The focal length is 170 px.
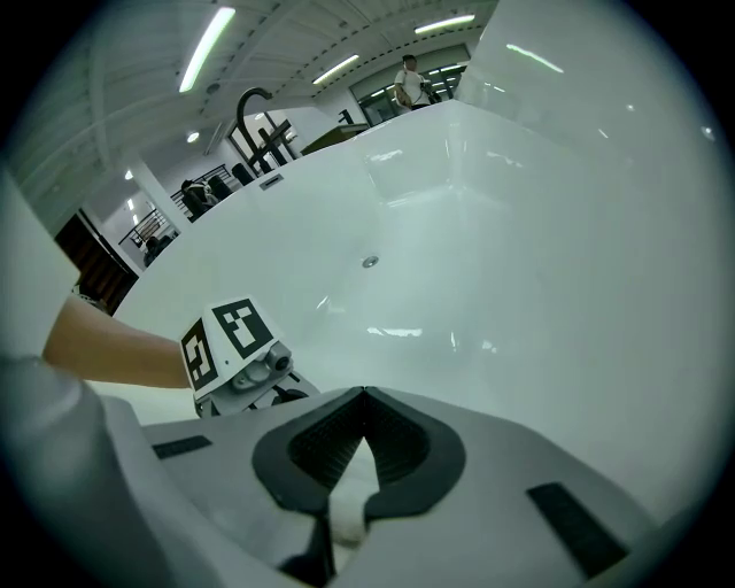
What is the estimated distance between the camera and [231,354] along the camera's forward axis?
127mm

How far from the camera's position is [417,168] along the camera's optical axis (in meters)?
0.73

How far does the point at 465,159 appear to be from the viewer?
59.3cm

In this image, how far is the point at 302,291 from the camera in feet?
1.75

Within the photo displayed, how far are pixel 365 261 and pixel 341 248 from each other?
0.378ft

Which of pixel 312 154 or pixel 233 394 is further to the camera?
pixel 312 154

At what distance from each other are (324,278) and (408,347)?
368mm

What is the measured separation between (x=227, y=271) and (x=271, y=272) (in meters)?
0.12

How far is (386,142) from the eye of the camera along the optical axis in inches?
27.87

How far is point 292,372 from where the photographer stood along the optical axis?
205mm

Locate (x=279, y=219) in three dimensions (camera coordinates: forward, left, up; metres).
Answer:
(0.501, 0.285, 0.261)

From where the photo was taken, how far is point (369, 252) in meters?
0.68

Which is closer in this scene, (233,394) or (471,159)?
(233,394)

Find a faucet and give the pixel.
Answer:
(240, 116)

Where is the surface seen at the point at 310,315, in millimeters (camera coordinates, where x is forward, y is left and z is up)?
(528, 177, -48)

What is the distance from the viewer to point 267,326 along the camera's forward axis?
0.18 metres

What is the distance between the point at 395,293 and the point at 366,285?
0.362 feet

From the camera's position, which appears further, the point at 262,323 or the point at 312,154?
the point at 312,154
